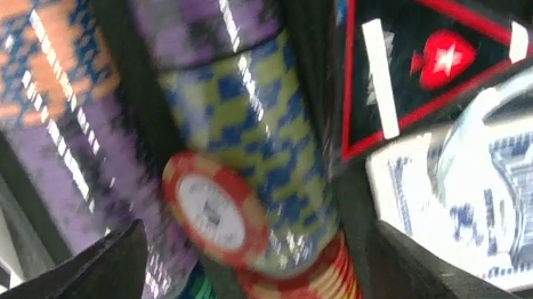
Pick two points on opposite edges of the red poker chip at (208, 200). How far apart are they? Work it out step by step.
Real size: about 4.0 cm
Edge pixels: (169, 162), (263, 255)
Apparent size = sqrt((263 - 169)^2 + (255 - 162)^2) = 132 px
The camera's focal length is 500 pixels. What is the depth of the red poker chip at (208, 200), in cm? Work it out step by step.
Distance from the camera = focal length * real size / apparent size = 500 * 4.0 / 132 = 15.2 cm
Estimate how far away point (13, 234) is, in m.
0.228
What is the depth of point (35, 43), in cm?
12.6
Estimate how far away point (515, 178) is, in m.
0.144
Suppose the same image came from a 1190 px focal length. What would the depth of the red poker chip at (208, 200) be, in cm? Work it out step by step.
Distance from the camera = focal length * real size / apparent size = 1190 * 4.0 / 132 = 36.1 cm
